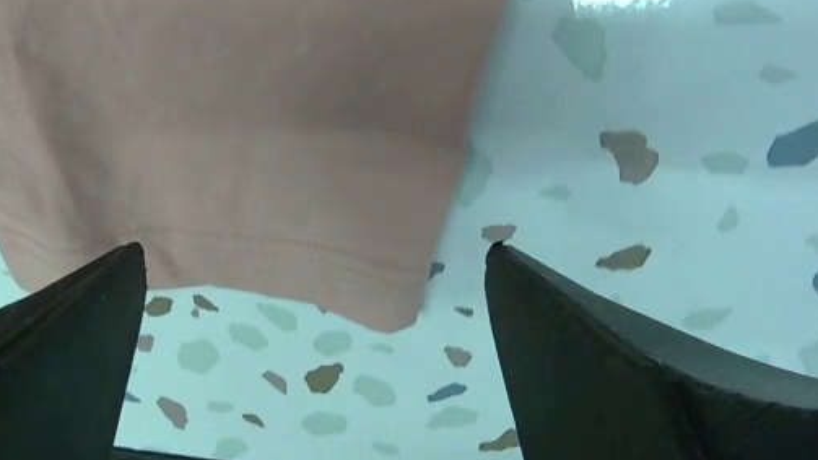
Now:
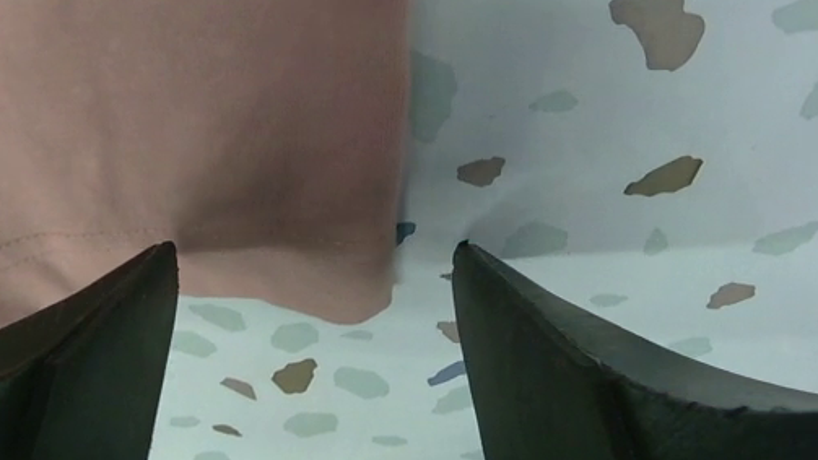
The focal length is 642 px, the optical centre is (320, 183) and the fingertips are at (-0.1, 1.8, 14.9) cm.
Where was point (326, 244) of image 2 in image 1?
[381, 265]
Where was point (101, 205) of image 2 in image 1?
[221, 213]
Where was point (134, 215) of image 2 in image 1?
[243, 224]
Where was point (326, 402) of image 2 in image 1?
[341, 405]
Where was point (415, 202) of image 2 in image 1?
[448, 248]
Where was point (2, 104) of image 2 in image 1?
[178, 131]
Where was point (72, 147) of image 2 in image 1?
[215, 167]
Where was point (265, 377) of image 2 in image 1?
[299, 375]
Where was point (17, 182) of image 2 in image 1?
[166, 186]
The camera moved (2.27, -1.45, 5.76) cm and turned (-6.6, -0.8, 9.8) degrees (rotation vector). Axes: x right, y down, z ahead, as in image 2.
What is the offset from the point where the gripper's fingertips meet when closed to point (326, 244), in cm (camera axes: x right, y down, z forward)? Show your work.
Match in image 1: (381, 265)
Lens distortion: small
With the camera's turn undone = (381, 265) rotated by (6.6, 0.8, -9.8) degrees = (396, 179)
Parallax in x = 396 - 326 = 70 px
Pixels from centre = 396 - 320 = 76 px
Depth = (focal length * move right - pixels from centre * move ahead) / parallax = (642 * 2.27 - 76 * 5.76) / 70 = (1457.34 - 437.76) / 70 = 1019.58 / 70 = 14.6 cm
Right of the camera = (x - centre x) * depth / focal length = (326 - 320) * 14.6 / 642 = 0.1 cm
Down from the camera = (y - centre y) * depth / focal length = (244 - 183) * 14.6 / 642 = 1.4 cm
Offset = (right, down, depth) - fingertips = (0.1, 1.4, 14.6) - (-0.1, 1.8, 14.9) = (0.2, -0.4, -0.3) cm
Between the fingers? yes
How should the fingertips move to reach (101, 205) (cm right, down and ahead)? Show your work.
Match in image 1: (221, 213)
Lens distortion: small
With the camera's turn undone = (221, 213) rotated by (6.6, 0.8, -9.8) degrees = (230, 155)
Parallax in x = 230 - 101 = 129 px
Pixels from centre = 230 - 320 = -90 px
Depth = (focal length * move right - pixels from centre * move ahead) / parallax = (642 * 2.27 - (-90) * 5.76) / 129 = (1457.34 - (-518.4)) / 129 = 1975.74 / 129 = 15.3 cm
Right of the camera = (x - centre x) * depth / focal length = (101 - 320) * 15.3 / 642 = -5.2 cm
Down from the camera = (y - centre y) * depth / focal length = (205 - 183) * 15.3 / 642 = 0.5 cm
Offset = (right, down, depth) - fingertips = (-5.2, 0.5, 15.3) - (-0.1, 1.8, 14.9) = (-5.1, -1.3, 0.4) cm
Between the fingers? no
